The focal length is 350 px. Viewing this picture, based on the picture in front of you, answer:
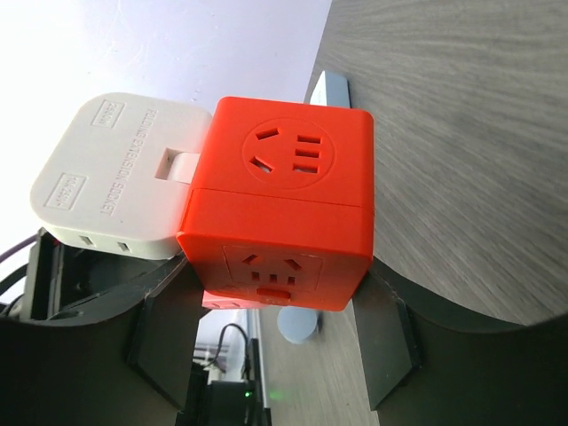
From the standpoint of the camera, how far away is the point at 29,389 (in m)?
0.050

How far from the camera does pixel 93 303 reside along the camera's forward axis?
83 millimetres

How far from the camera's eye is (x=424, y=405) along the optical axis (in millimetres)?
73

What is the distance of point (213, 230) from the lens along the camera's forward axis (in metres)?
0.100

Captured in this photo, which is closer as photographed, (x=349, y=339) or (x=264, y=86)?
(x=349, y=339)

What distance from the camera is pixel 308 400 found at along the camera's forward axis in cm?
31.0

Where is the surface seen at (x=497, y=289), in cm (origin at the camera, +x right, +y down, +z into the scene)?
(8.6, 3.1, 14.0)

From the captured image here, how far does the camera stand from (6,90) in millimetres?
533

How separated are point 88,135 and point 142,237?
0.047 metres

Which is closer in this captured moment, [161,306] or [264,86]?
[161,306]

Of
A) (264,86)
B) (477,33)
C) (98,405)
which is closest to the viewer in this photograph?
(98,405)

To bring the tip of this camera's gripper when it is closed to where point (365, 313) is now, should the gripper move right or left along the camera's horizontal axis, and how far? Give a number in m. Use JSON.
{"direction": "right", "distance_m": 0.031}

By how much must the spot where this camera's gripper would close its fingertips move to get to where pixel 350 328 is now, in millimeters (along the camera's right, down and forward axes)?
(51, 68, 108)

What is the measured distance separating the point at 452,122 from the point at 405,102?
2.40 inches

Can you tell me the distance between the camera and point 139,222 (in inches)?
4.47

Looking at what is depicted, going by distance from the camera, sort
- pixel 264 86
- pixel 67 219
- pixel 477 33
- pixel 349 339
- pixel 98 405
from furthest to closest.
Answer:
pixel 264 86, pixel 349 339, pixel 477 33, pixel 67 219, pixel 98 405

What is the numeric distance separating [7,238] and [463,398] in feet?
2.687

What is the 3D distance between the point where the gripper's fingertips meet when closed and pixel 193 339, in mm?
48

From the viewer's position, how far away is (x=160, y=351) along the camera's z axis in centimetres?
9.1

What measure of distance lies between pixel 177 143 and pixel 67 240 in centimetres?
5.1

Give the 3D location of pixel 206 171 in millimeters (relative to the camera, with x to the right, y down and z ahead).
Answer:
(-25, -13, 110)

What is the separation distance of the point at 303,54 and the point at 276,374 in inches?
18.29

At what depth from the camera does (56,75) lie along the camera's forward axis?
1.739 feet

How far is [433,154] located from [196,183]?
0.146 m

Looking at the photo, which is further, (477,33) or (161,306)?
(477,33)

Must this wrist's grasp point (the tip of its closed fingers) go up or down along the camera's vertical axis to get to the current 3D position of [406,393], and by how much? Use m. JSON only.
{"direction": "down", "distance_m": 0.024}

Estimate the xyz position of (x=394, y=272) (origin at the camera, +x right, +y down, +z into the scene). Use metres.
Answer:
(0.035, 0.019, 0.111)
